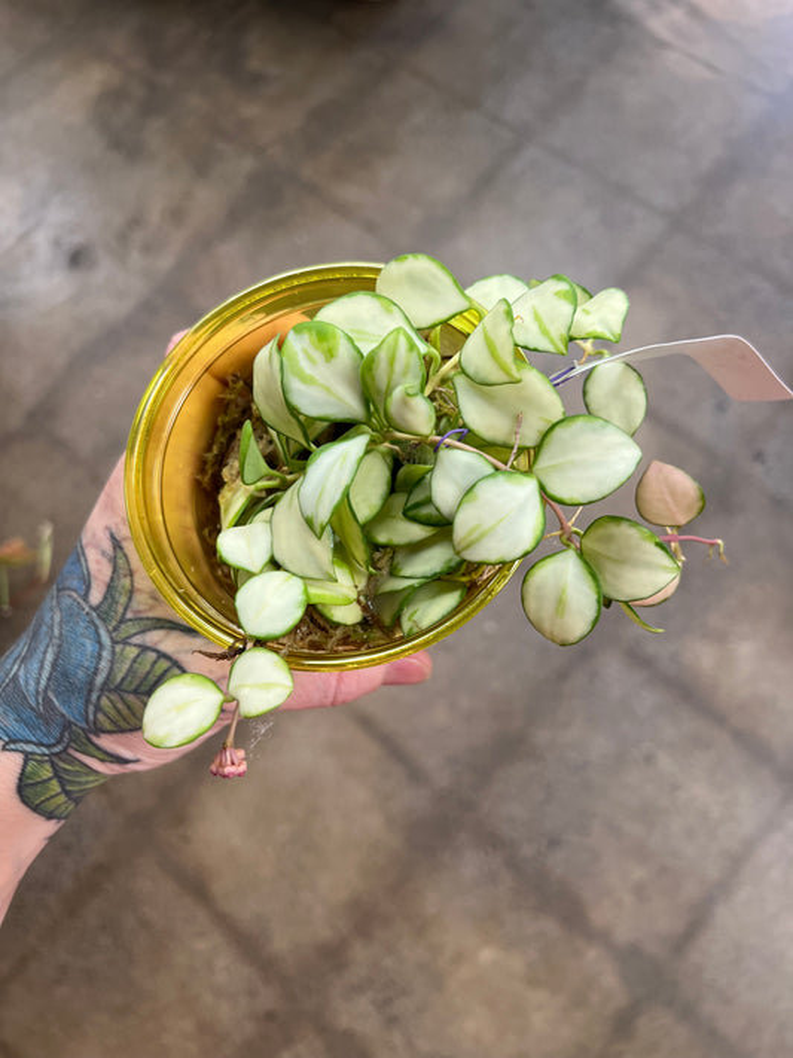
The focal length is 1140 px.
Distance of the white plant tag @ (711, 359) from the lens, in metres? Approximately 0.291 m.
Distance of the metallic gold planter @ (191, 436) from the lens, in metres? Approximately 0.356 m.
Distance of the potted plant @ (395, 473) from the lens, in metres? Approximately 0.307 m.
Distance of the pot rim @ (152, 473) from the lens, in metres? Approximately 0.345 m.
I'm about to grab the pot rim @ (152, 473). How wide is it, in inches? Looks like 4.7 in.
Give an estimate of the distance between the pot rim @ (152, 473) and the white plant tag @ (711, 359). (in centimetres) About 16.6 cm.
